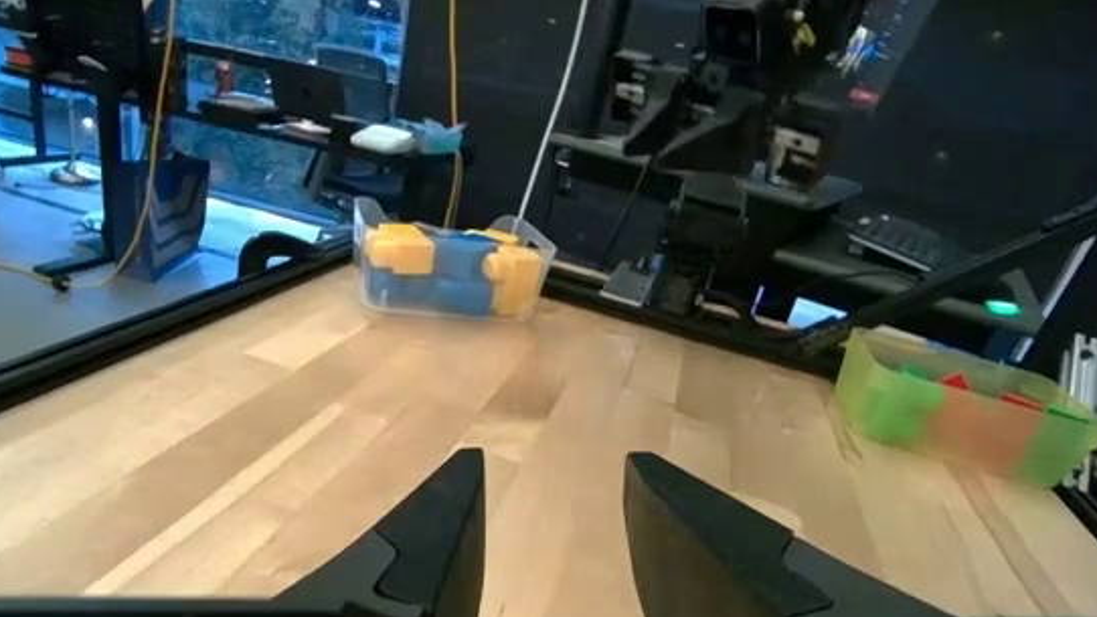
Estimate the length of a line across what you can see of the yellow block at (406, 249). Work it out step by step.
Real size ≈ 6.3 cm
Opposite edges: (367, 245), (434, 252)
Size in pixels = √((434 - 367)² + (252 - 245)²) = 67 px
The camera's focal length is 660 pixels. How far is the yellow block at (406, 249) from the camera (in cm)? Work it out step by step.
Distance from the camera = focal length × real size / size in pixels = 660 × 6.3 / 67 = 62.1 cm
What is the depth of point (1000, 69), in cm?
261.1
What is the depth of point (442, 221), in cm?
253.3
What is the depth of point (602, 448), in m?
0.485
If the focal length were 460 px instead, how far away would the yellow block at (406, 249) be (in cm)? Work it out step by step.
Distance from the camera = focal length × real size / size in pixels = 460 × 6.3 / 67 = 43.3 cm
